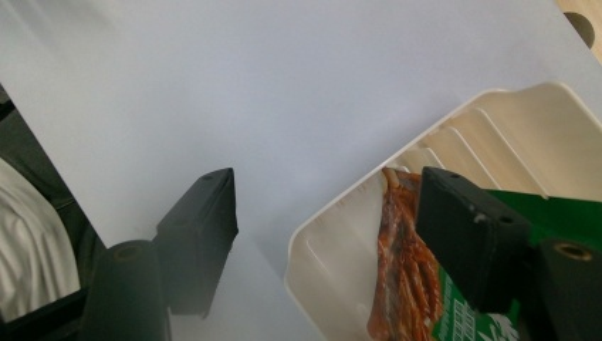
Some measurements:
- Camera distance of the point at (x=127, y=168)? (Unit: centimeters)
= 31.3
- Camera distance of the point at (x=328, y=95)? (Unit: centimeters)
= 30.1
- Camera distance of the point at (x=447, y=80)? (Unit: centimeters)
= 29.7
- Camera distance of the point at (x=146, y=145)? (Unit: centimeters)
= 31.2
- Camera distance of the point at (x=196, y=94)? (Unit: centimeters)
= 30.9
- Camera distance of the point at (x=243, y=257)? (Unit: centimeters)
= 30.5
